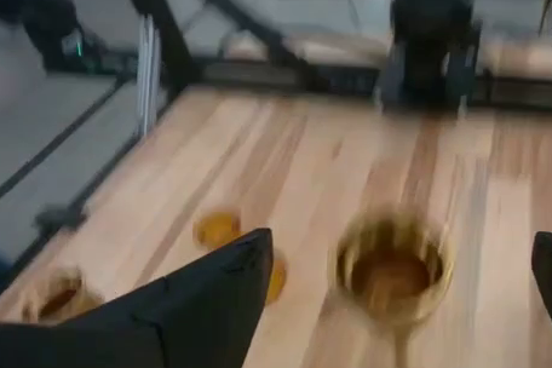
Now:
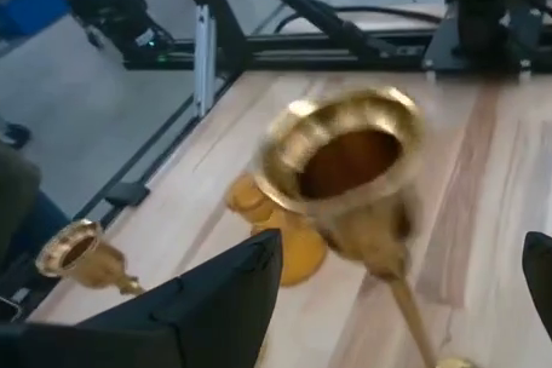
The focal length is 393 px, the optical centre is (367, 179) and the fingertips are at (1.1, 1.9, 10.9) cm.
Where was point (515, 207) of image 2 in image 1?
[455, 236]
